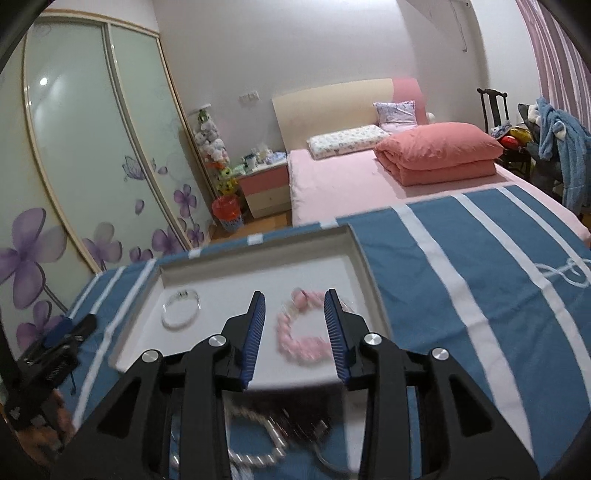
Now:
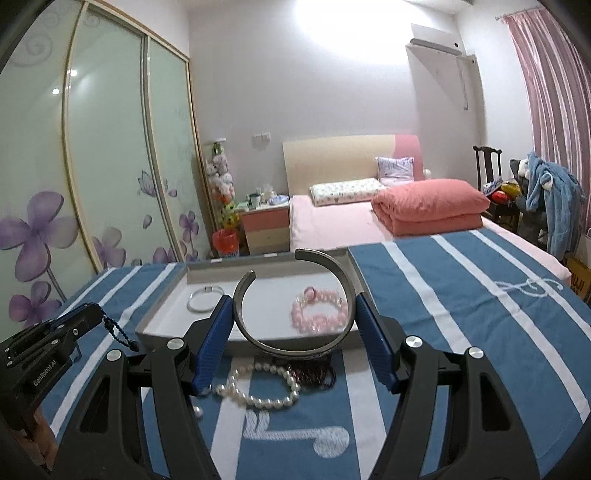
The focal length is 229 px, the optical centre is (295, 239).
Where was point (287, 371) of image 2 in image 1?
[269, 422]
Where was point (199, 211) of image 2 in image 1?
[195, 182]
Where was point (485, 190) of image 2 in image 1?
[493, 134]
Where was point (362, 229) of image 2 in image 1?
[367, 181]
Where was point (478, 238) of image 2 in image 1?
[508, 198]
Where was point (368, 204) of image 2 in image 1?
[371, 152]
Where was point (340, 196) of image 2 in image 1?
[340, 147]
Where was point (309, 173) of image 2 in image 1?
[304, 126]
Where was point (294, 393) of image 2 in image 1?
[277, 451]
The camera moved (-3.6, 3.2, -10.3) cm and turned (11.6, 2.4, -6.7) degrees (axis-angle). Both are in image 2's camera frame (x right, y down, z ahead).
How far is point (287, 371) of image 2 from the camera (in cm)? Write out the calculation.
Match in image 1: (269, 422)
Lens distortion: too large to triangulate
Depth by eye ≈ 20.9 cm
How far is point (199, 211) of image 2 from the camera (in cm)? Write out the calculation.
Match in image 1: (195, 182)
Lens distortion: too large to triangulate
Depth by eye ≈ 208.1 cm
